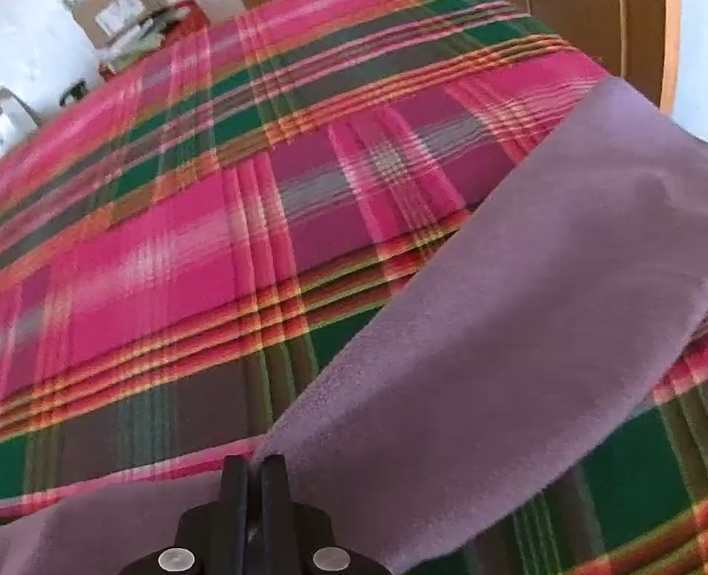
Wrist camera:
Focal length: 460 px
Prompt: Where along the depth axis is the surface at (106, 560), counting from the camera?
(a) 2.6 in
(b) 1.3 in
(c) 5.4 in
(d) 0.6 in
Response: (c) 5.4 in

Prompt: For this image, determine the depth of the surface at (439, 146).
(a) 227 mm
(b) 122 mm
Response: (a) 227 mm

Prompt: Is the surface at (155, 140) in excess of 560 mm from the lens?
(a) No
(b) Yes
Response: (a) No

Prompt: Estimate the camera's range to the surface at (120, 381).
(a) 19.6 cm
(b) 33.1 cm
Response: (a) 19.6 cm

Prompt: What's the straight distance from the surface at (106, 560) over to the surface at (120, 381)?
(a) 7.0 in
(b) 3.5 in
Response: (b) 3.5 in

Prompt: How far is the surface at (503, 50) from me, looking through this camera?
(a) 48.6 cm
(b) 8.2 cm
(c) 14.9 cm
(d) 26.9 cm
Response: (d) 26.9 cm

